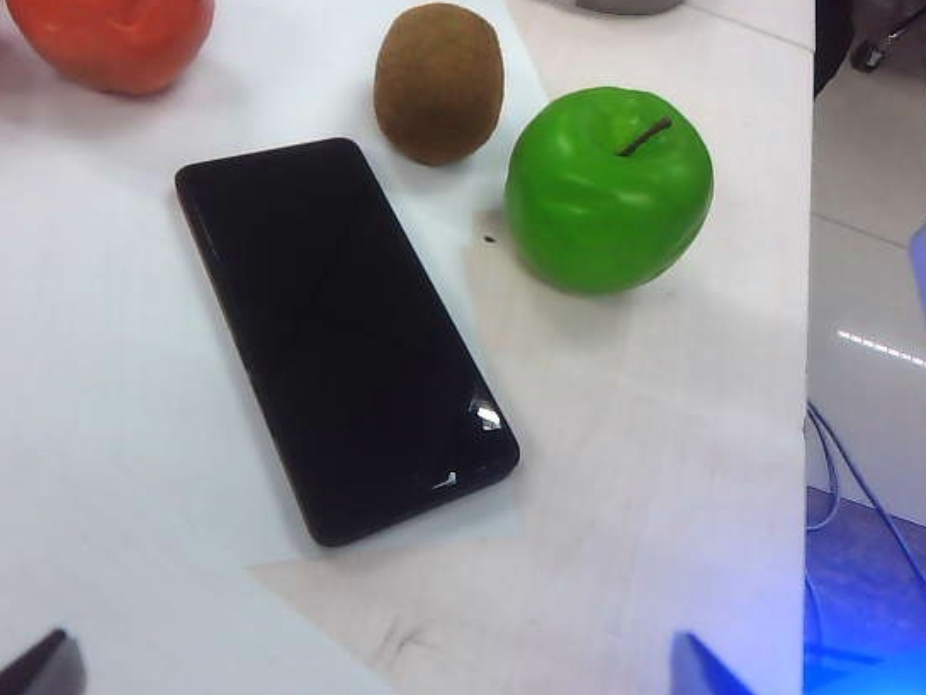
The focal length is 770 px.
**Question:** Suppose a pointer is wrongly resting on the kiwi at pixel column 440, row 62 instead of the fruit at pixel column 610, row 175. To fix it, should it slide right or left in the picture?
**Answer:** Right

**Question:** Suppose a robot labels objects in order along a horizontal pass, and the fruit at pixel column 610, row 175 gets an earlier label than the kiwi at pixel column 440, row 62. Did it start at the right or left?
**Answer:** Right

